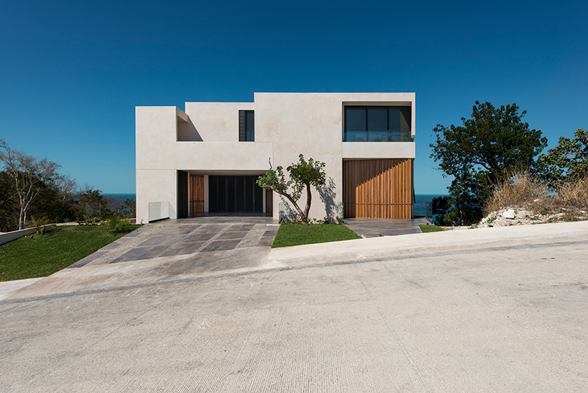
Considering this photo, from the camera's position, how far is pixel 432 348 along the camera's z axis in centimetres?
259

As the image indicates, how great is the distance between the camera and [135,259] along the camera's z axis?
7617 mm

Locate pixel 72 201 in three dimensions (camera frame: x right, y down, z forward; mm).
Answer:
(-14501, 353, 17375)

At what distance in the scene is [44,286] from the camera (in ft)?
19.9

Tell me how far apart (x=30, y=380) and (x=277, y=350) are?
7.54 ft

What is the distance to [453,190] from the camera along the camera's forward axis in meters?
16.7

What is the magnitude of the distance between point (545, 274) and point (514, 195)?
9091 millimetres

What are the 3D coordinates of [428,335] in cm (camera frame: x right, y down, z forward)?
(142, 147, 282)

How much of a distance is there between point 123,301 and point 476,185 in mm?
17958

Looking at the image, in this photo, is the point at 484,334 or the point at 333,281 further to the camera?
the point at 333,281

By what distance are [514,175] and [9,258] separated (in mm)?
20008

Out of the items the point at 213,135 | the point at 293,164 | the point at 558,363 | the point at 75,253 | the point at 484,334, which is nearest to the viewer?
the point at 558,363

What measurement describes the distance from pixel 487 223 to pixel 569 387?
35.8 ft

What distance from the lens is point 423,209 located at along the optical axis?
1540 centimetres

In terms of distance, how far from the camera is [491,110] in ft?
52.2

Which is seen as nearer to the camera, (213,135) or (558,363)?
(558,363)

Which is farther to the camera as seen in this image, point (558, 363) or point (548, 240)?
point (548, 240)

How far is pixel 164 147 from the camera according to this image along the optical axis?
13508 millimetres

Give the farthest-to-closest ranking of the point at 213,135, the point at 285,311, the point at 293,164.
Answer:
the point at 213,135 → the point at 293,164 → the point at 285,311

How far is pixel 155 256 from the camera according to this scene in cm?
776

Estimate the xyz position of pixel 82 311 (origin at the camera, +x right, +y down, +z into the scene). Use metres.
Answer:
(-3.37, 1.82, 4.23)

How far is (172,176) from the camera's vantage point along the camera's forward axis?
44.6 ft

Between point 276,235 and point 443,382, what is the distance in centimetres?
768
